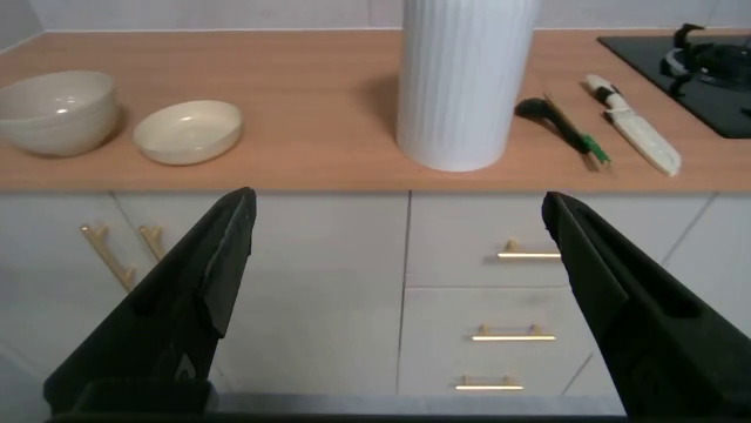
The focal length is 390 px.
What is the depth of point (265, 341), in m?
0.777
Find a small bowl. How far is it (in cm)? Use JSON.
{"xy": [189, 133], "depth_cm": 53.9}
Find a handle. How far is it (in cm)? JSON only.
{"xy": [95, 235], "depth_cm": 53.3}
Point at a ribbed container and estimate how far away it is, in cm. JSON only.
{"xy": [467, 35], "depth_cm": 36.4}
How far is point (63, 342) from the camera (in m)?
0.806
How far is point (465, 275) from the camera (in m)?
0.614
